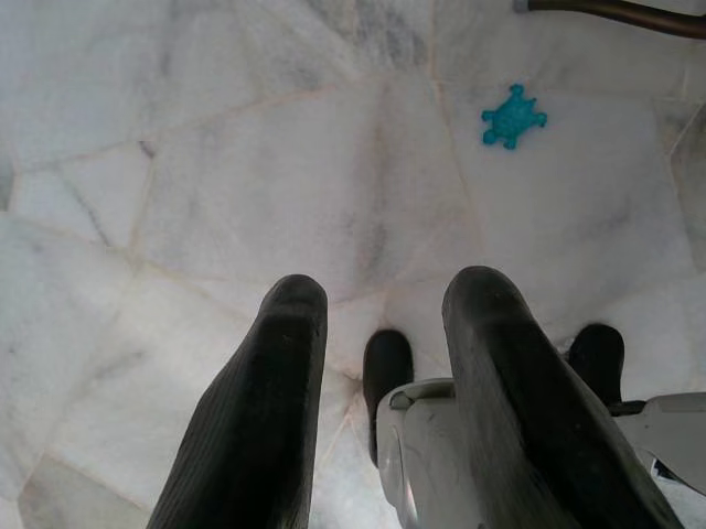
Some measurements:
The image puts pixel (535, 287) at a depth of 0.62 metres.
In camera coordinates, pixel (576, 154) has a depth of 0.62 metres.
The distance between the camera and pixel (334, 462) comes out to 0.62 metres.
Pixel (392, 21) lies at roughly 0.63 metres from the camera.
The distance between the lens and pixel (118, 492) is 0.64 metres.
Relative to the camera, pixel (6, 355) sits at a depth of 0.65 metres.
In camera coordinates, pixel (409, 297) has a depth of 0.62 metres.
